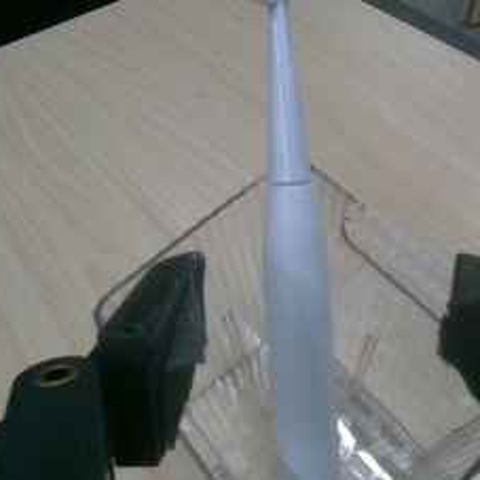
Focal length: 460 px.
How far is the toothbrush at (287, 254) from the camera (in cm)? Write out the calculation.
Real span ≈ 2.1 cm
Edge pixels: (262, 256), (323, 252)
Span in the image = √((323 - 262)² + (256 - 252)²) = 61 px
Depth = focal length · real span / span in the image = 460 · 2.1 / 61 = 15.8 cm
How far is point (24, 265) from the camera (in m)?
0.285
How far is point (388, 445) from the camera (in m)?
0.221
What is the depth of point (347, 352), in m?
0.227
